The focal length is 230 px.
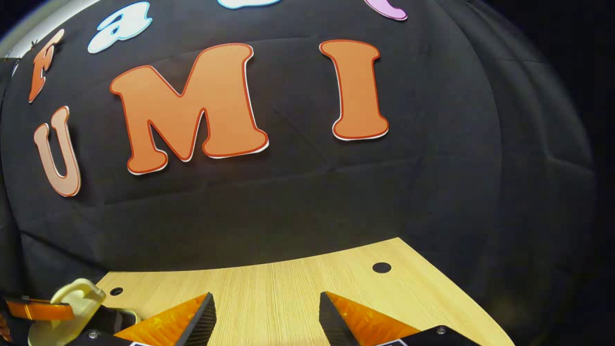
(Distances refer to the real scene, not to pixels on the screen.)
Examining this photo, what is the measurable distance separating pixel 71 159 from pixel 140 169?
288 millimetres

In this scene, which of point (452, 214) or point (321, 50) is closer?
point (321, 50)

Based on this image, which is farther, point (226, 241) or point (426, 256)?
point (426, 256)

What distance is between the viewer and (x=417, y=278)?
0.52 meters

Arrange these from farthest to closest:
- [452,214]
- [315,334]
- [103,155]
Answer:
[452,214], [103,155], [315,334]

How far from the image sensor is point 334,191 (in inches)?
23.25

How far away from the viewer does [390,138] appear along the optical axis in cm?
56.6

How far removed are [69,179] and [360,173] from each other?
35.79 inches

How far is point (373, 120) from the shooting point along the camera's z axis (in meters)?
0.54

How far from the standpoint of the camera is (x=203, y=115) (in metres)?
0.46

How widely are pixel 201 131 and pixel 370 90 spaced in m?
0.43

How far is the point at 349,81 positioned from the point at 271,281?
0.66 meters

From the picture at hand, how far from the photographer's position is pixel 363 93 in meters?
0.52

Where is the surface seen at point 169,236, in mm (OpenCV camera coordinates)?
(-415, 213, 559)

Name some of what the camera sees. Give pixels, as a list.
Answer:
- suitcase (85, 301)

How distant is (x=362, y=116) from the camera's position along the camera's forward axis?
53.4 centimetres

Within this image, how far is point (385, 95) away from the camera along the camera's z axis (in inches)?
20.79

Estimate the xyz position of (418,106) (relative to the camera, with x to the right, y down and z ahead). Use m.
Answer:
(0.318, -0.215, 0.552)
